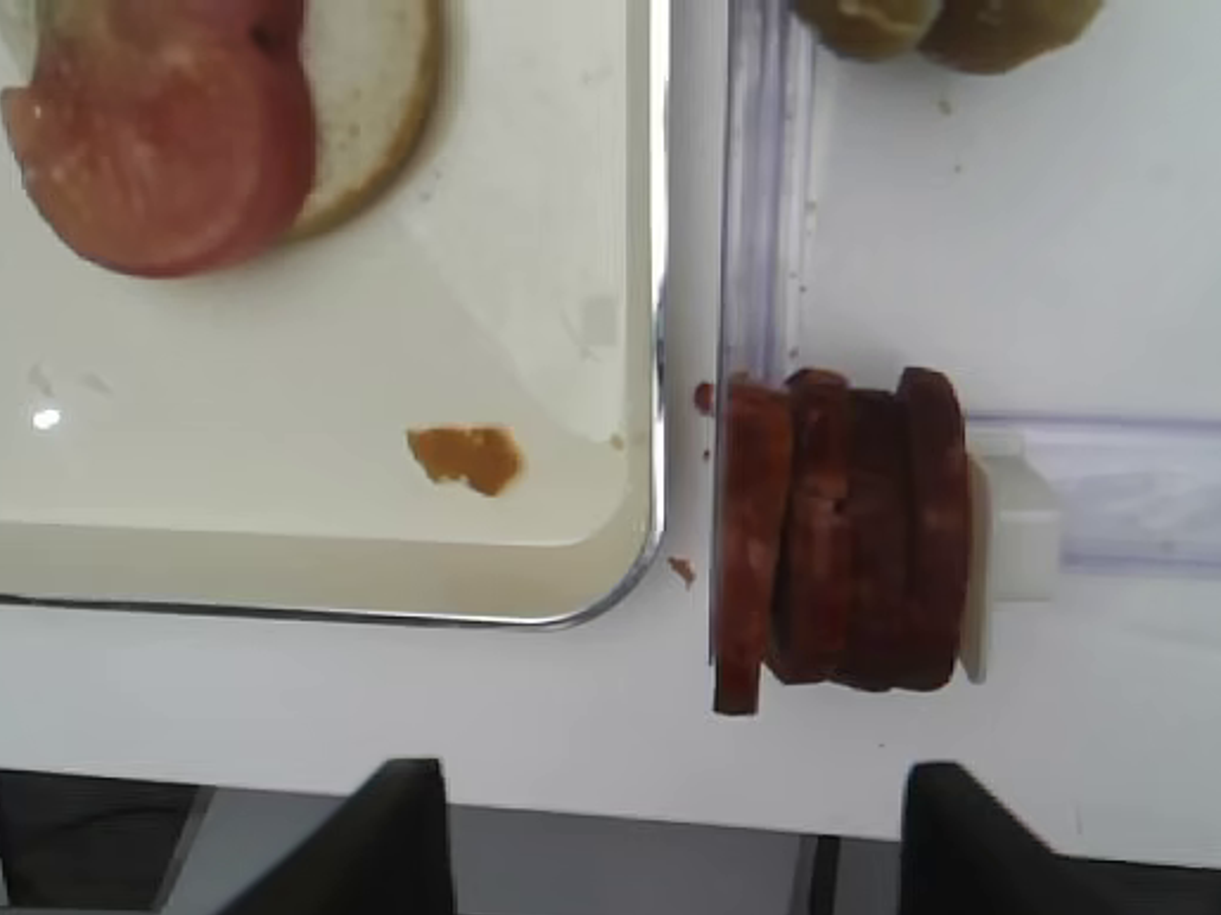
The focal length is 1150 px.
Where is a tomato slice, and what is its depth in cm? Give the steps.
Position in the image: (162, 136)
Endpoints: (10, 138), (314, 138)
Apparent size = 314 - 10 = 304 px
Real size ≈ 6.1 cm
Distance = focal length × real size / apparent size = 1150 × 6.1 / 304 = 23.1 cm
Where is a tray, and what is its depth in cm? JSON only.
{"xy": [183, 444], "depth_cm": 26.9}
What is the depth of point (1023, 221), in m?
0.23
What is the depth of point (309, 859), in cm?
9.5
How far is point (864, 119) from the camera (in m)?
0.23
